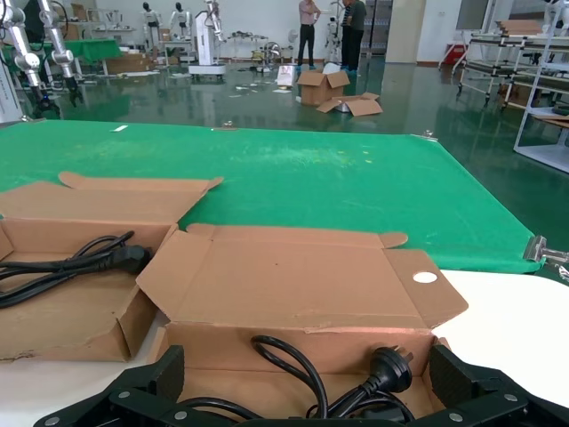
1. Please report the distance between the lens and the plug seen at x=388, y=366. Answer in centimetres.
Estimated at 28.2 centimetres.
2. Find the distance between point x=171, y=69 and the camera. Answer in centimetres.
Its depth is about 646.7 centimetres.
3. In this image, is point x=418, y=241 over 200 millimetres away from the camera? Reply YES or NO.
YES
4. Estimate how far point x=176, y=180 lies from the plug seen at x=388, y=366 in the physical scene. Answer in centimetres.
Somewhere around 51.3 centimetres.
